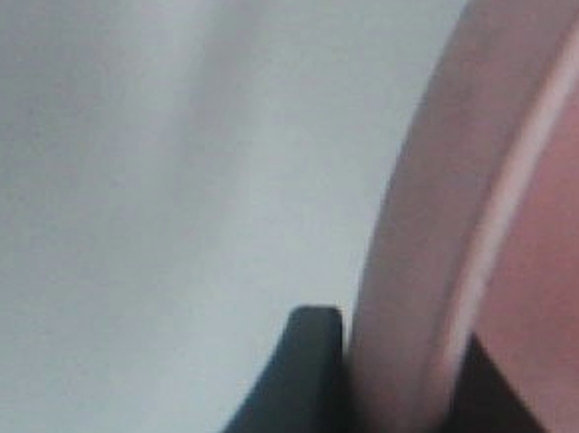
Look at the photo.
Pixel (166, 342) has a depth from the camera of 24.2 cm.
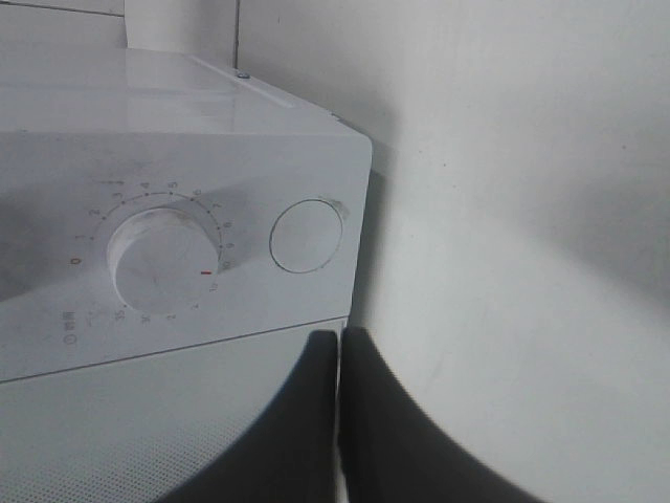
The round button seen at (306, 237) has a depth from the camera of 22.6 cm.
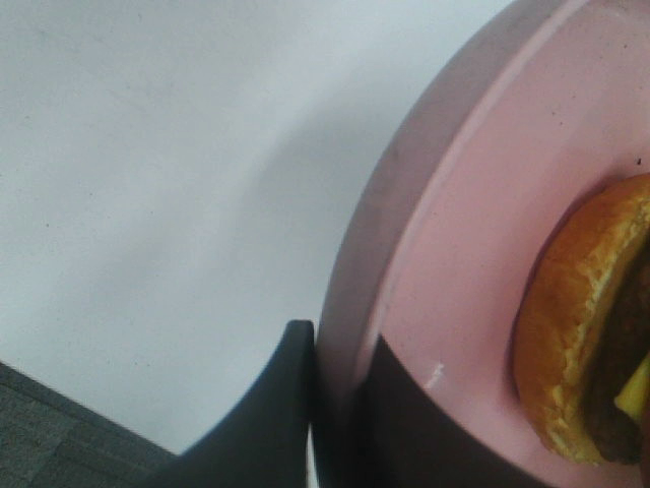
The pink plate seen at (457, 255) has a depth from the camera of 13.1 cm.
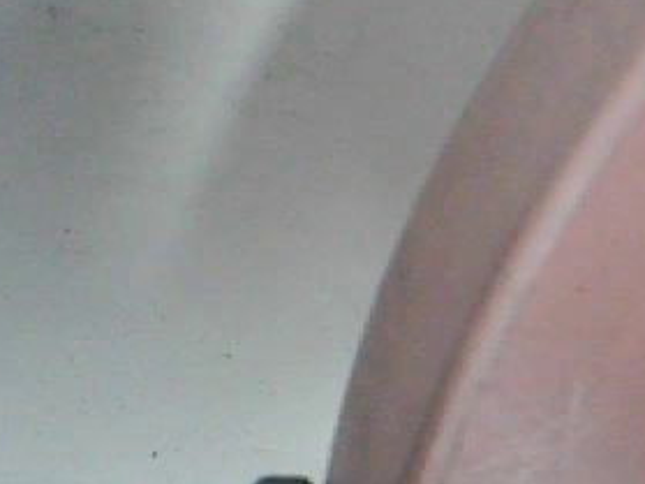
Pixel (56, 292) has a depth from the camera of 19.2 cm.
